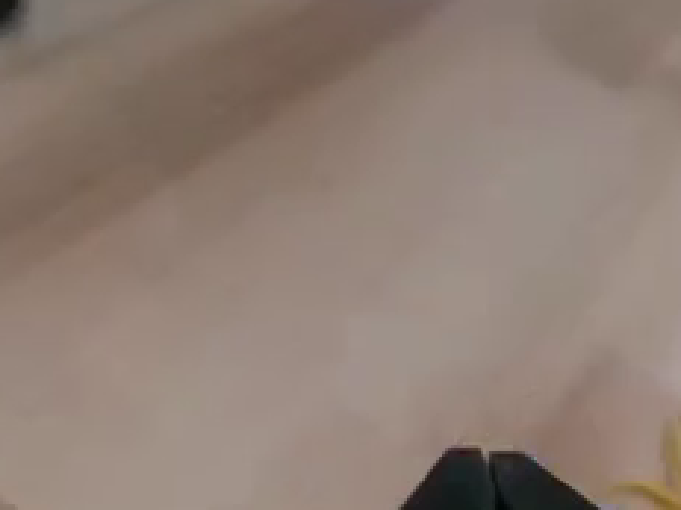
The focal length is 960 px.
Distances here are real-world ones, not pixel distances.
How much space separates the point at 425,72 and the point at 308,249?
9.0cm

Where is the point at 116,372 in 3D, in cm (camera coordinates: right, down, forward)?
(-4.8, 2.6, 20.7)

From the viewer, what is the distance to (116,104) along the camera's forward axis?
258mm

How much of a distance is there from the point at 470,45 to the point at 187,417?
0.577ft

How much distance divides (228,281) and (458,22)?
0.484 ft

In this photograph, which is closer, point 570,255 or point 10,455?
point 10,455

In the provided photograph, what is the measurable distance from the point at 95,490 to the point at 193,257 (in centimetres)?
6.5

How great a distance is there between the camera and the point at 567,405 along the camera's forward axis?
23.8cm

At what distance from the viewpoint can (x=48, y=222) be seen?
227 millimetres

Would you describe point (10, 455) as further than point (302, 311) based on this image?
No

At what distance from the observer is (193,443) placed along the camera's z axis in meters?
0.201

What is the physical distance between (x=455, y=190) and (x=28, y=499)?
14.7 cm

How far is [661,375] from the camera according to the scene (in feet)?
0.838

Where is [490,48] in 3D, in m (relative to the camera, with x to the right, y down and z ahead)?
(0.051, -0.069, 0.327)

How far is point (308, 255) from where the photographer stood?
0.802 ft

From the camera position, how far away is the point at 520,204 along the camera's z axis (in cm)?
28.2

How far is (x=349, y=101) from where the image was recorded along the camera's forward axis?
28.7 centimetres

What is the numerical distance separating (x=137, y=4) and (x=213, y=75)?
0.033 m

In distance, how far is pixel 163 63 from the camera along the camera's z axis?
273 mm

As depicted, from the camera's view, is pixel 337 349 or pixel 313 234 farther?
pixel 313 234

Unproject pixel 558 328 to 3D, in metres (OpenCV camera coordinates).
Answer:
(0.059, 0.020, 0.255)

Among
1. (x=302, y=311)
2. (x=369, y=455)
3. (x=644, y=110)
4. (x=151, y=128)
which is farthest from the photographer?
(x=644, y=110)

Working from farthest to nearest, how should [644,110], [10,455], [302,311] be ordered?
[644,110] > [302,311] > [10,455]
